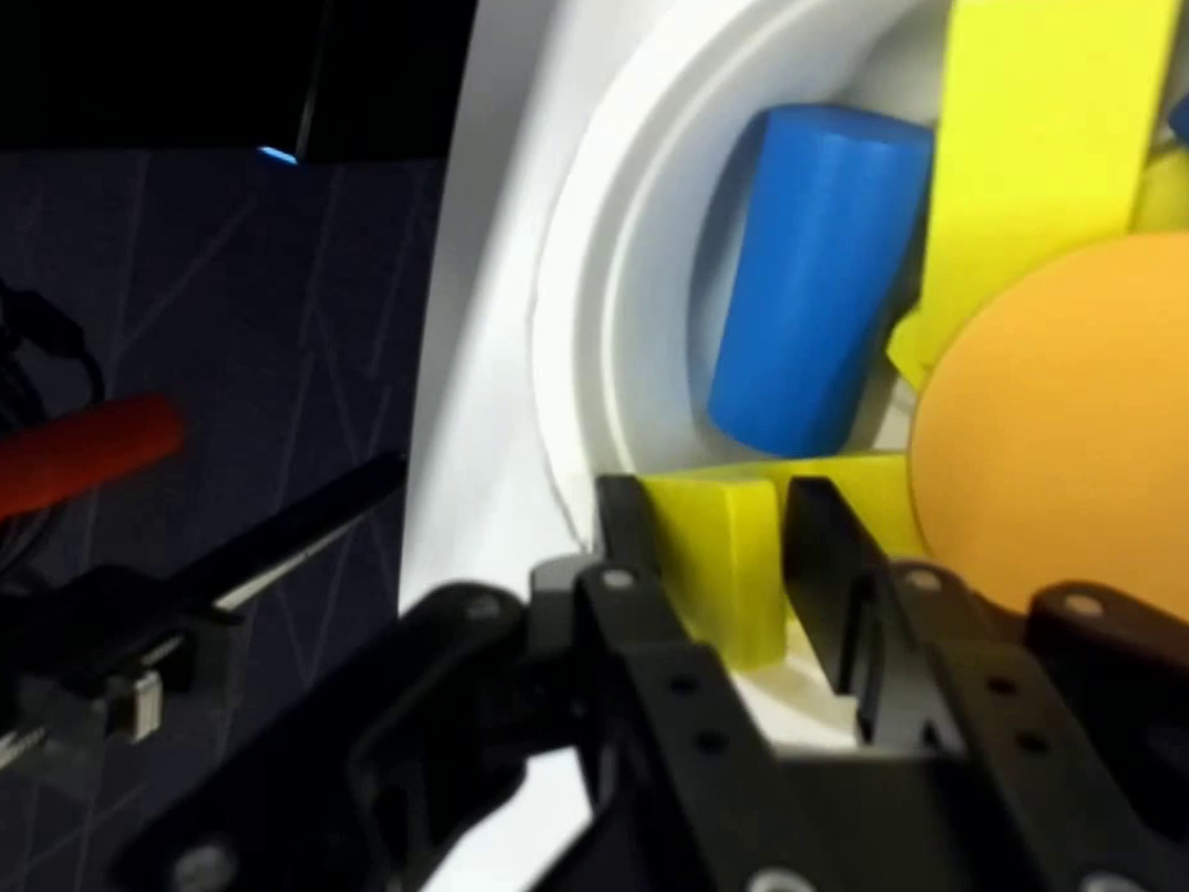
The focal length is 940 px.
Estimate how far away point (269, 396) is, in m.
1.134
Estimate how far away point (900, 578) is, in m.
0.128
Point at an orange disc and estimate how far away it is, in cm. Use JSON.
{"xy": [1133, 438], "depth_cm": 14.3}
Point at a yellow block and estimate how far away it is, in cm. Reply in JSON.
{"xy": [1060, 50], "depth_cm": 15.3}
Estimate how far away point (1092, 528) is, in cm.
14.7
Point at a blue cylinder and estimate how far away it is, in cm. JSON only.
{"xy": [843, 165], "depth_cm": 16.7}
